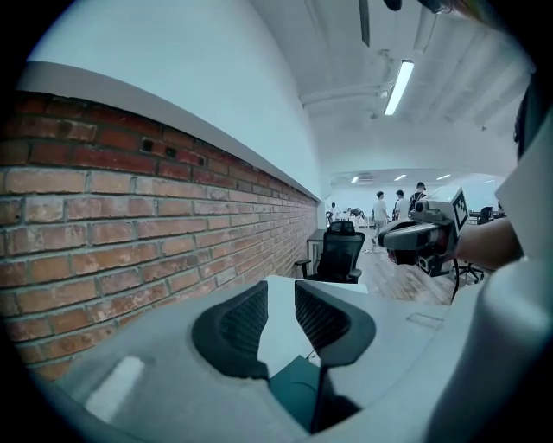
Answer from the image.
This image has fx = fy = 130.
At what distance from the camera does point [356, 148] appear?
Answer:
About 2.65 m from the camera.
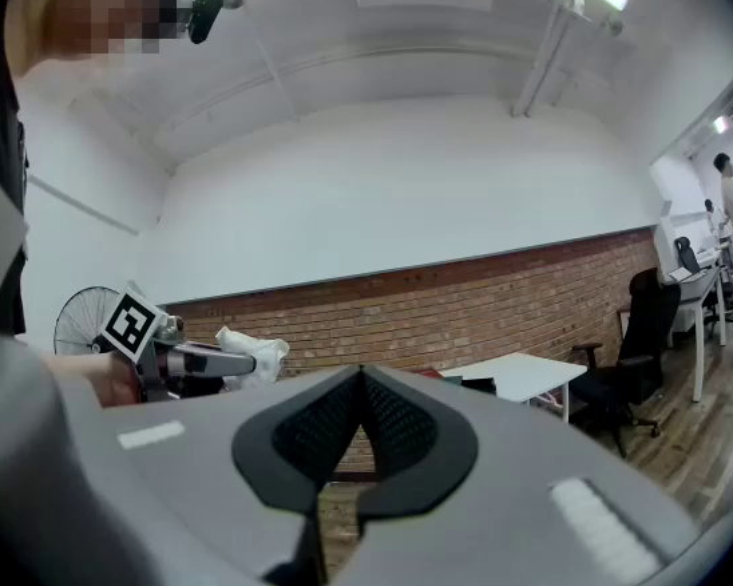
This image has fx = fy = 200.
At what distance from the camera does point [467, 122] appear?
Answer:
About 1.31 m from the camera.
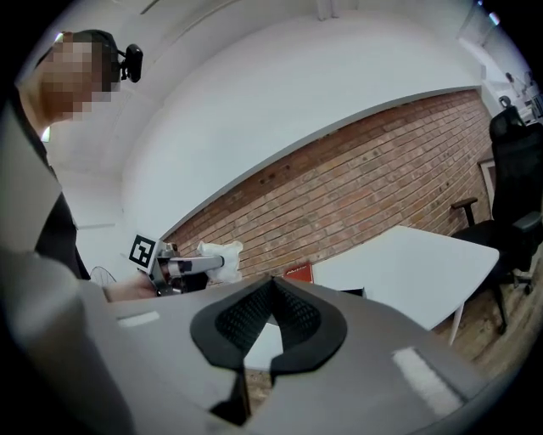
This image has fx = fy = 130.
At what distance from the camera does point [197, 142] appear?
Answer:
About 0.81 m from the camera.
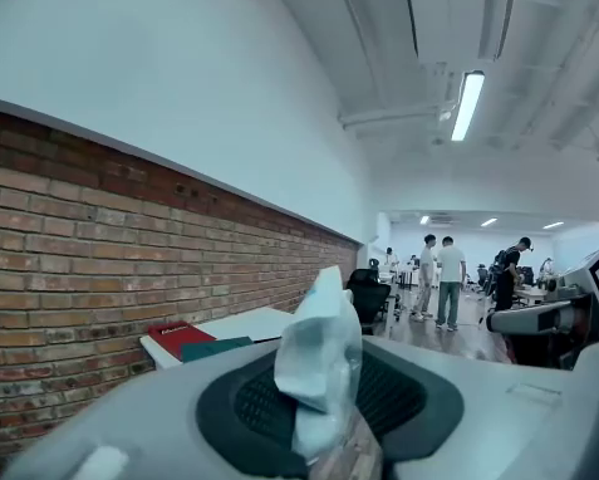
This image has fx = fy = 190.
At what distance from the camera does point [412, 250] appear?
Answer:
About 5.38 m from the camera.
